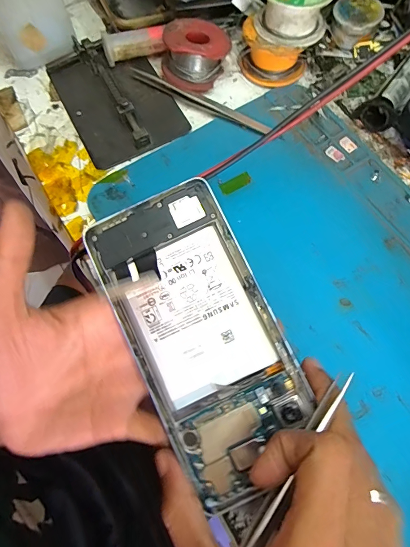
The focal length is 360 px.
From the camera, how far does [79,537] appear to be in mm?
394

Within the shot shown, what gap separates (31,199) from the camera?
522 millimetres

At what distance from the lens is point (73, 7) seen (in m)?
0.334

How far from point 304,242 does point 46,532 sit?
15.87 inches

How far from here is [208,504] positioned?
17.1 centimetres

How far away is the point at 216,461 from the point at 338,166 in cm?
21.4

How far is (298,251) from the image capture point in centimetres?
24.3

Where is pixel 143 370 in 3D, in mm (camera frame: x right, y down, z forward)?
(-31, 49, 180)

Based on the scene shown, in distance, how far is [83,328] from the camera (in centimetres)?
19.1

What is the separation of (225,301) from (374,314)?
10.3 cm

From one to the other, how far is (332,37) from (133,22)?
0.165m

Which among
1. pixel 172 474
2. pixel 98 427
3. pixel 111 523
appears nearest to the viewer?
pixel 172 474

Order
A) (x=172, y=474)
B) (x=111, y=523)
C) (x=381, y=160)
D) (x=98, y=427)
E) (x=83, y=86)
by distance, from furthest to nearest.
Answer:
(x=111, y=523) → (x=83, y=86) → (x=381, y=160) → (x=98, y=427) → (x=172, y=474)

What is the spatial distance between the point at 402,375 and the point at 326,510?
115 millimetres

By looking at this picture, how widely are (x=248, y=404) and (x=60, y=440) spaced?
0.107 meters

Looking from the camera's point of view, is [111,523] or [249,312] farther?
[111,523]

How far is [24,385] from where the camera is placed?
19.3 centimetres

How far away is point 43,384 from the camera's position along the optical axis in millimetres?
196

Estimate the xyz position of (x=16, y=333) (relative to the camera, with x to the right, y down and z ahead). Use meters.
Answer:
(-0.097, 0.031, 0.184)

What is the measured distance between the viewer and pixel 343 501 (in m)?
0.126

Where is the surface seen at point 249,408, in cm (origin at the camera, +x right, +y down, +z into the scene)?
(2.2, 6.7, 17.7)

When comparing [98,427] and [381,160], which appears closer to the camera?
[98,427]
